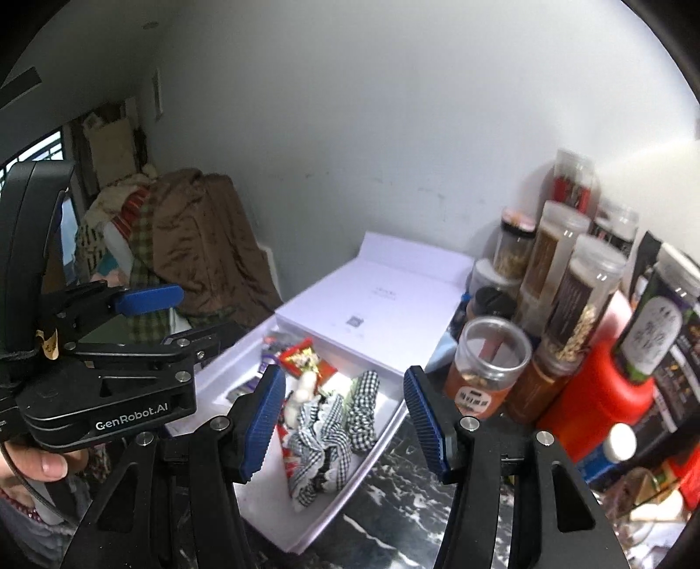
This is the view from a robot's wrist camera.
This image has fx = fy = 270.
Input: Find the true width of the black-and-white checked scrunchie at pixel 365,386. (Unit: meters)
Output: approximately 0.03 m
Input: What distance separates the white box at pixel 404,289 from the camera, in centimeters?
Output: approximately 43 cm
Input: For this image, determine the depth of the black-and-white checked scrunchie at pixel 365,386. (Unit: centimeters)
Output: approximately 28 cm
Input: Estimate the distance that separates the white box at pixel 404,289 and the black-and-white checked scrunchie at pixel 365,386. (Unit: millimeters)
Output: approximately 195 mm
